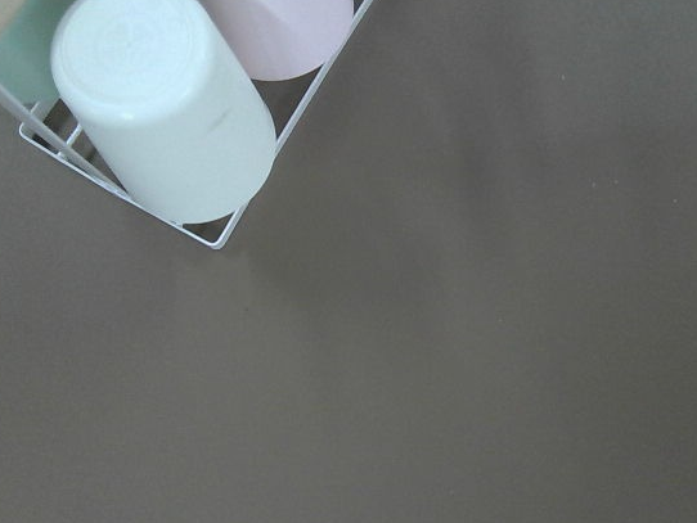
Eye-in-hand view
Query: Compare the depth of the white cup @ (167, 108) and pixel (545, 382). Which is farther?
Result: Pixel (545, 382).
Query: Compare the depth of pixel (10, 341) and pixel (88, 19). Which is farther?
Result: Pixel (10, 341).
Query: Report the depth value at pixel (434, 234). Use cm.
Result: Approx. 37 centimeters.
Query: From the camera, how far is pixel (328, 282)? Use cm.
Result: Approx. 36 centimeters.
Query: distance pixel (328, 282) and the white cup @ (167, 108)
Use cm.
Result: Approx. 18 centimeters.
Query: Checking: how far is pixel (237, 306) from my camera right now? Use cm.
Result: Approx. 36 centimeters.
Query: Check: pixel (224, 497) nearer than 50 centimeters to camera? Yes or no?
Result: Yes.
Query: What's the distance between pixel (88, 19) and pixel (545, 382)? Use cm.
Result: Approx. 30 centimeters.
